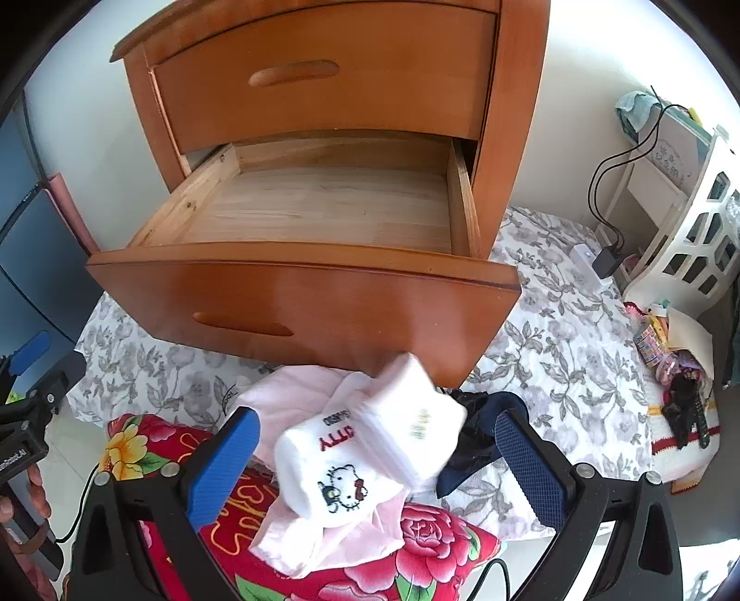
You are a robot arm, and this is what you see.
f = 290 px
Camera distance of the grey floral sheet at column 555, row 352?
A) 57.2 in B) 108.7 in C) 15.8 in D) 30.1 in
C) 15.8 in
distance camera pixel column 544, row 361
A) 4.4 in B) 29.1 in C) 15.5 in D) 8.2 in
C) 15.5 in
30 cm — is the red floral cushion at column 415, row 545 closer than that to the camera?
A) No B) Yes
B) Yes
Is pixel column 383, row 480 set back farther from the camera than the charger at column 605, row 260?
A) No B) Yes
A) No
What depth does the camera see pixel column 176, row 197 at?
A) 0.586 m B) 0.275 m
B) 0.275 m
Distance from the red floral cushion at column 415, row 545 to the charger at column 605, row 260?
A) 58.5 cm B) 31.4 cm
A) 58.5 cm
